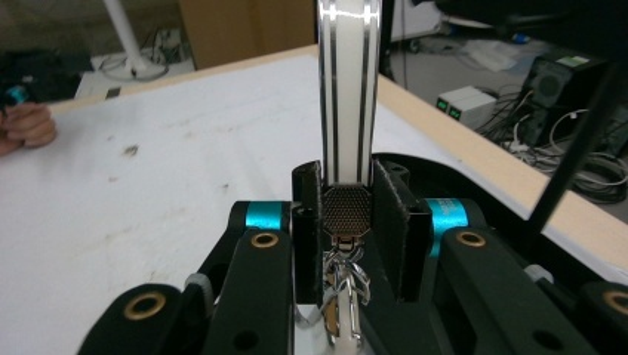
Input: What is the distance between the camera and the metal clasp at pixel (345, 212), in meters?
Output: 0.091
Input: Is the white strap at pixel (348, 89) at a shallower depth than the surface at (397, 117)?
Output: yep
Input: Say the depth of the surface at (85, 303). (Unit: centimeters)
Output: 25.1
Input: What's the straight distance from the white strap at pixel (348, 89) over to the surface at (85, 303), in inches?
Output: 11.1
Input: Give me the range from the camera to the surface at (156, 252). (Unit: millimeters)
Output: 285
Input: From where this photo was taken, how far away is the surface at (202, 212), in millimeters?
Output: 320
